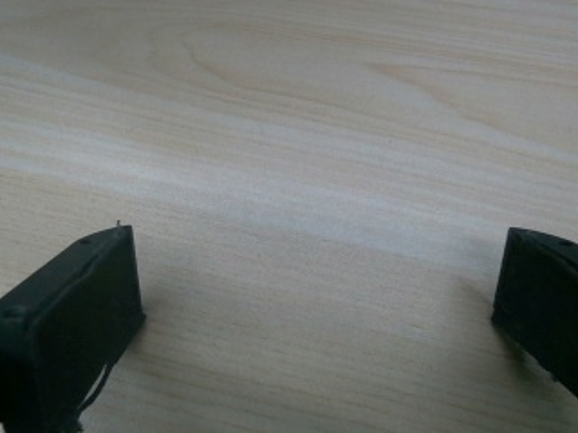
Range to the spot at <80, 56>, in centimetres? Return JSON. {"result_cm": 14.0}
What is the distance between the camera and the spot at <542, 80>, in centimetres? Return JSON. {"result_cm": 13.7}
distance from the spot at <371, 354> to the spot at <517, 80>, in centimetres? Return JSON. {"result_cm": 10.9}
